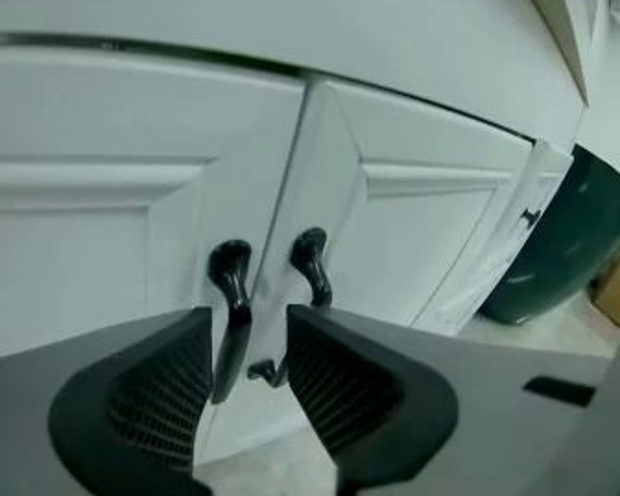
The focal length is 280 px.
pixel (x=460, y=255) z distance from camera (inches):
11.2
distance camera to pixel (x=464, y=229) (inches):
9.8
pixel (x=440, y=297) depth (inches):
13.3
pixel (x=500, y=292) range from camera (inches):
38.1
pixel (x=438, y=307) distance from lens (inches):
14.3
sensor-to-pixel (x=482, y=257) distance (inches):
13.9
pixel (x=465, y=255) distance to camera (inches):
11.7
